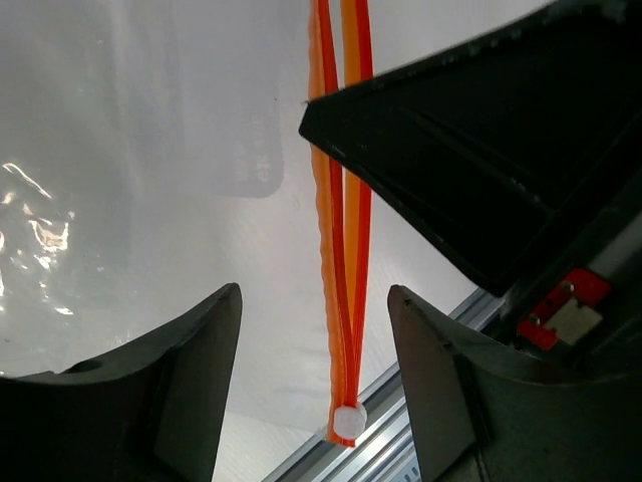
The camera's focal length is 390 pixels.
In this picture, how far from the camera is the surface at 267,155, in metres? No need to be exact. 0.23 m
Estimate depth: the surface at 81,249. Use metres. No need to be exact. 0.20 m
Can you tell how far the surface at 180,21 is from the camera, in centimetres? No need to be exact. 19 cm
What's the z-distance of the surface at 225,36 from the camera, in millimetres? 202 mm
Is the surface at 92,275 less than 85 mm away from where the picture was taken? Nope
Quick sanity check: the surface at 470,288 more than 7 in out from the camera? Yep
